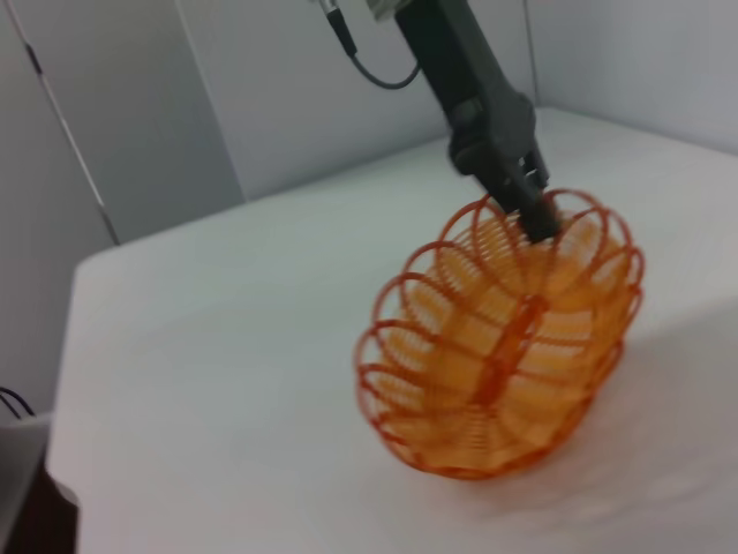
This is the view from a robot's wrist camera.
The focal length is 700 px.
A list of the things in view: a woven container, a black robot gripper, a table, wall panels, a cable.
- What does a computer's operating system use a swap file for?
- Extra memory space on disk
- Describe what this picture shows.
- A black robot gripper is at the rim of an orange woven basket over a white table, with pale panels behind.
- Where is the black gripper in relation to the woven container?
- The black gripper is at the container's upper rim.
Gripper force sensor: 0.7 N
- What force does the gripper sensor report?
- 0.7 N
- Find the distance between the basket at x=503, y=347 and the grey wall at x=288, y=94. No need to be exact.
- 21 inches.
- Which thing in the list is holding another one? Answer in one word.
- Gripper
